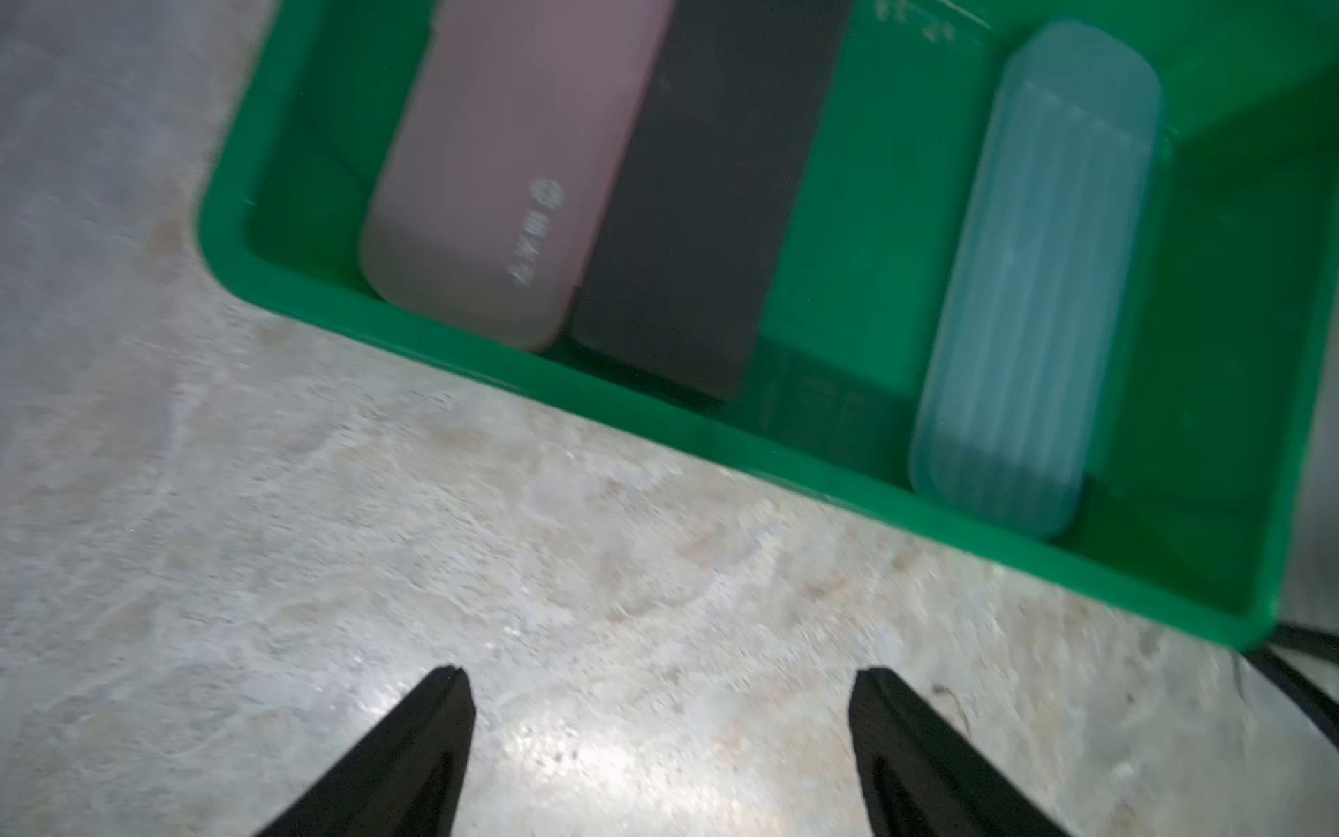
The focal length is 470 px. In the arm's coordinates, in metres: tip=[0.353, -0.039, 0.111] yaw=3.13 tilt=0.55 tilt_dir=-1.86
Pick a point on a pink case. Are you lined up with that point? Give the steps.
Pink case: pixel (481, 228)
Where the gripper would land: (623, 567)
Error right in the image ≈ -0.051 m
Error up in the image ≈ 0.119 m
Image right, in the arm's axes = (cos(yaw), sin(yaw)) = (cos(3.13), sin(3.13)) = (-1.000, 0.012)
Image up, in the arm's axes = (-sin(yaw), cos(yaw)) = (-0.012, -1.000)
Move = error right × image right + error up × image up = -0.051 × (-1.000, 0.012) + 0.119 × (-0.012, -1.000) = (0.050, -0.120) m
Goal = tip + move = (0.353, -0.039) + (0.050, -0.120) = (0.403, -0.159) m
Length of the move = √(0.050² + (-0.120)²) = 0.130 m
Lined up (within 0.02 m)? 0.130 ≥ 0.02, so no
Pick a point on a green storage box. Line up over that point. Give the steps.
Green storage box: pixel (1174, 547)
Where the gripper would land: (623, 567)
Error right in the image ≈ 0.217 m
Error up in the image ≈ 0.008 m
Image right, in the arm's axes = (cos(yaw), sin(yaw)) = (cos(3.13), sin(3.13)) = (-1.000, 0.012)
Image up, in the arm's axes = (-sin(yaw), cos(yaw)) = (-0.012, -1.000)
Move = error right × image right + error up × image up = 0.217 × (-1.000, 0.012) + 0.008 × (-0.012, -1.000) = (-0.217, -0.005) m
Goal = tip + move = (0.353, -0.039) + (-0.217, -0.005) = (0.136, -0.044) m
Length of the move = √((-0.217)² + (-0.005)²) = 0.217 m
Already lined up (within 0.02 m)? 0.217 ≥ 0.02, so no
